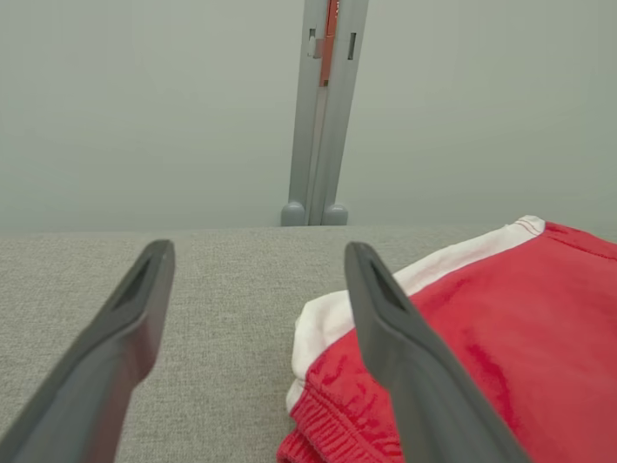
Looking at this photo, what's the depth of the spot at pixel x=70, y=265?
0.293m

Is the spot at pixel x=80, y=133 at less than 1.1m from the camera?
yep

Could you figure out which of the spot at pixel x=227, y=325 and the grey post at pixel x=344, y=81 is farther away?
the grey post at pixel x=344, y=81

